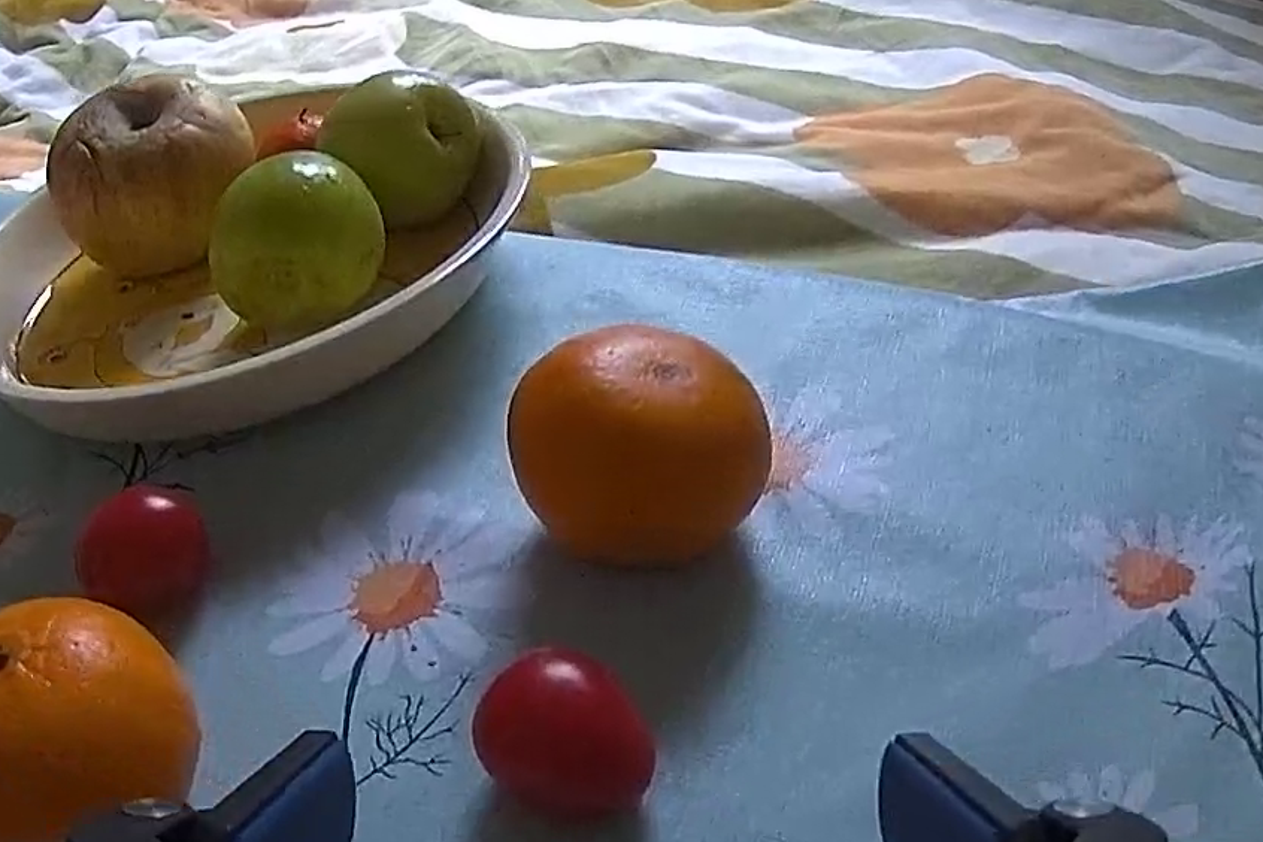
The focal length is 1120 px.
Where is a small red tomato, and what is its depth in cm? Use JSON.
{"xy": [559, 732], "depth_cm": 19.7}
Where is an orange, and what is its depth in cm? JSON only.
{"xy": [641, 442], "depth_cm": 22.9}
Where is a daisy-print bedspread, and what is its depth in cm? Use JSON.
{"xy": [1163, 550], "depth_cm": 24.2}
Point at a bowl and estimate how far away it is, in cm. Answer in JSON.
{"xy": [267, 381], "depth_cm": 27.2}
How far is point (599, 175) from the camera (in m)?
0.725
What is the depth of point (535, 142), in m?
0.836
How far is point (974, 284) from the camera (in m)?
0.640
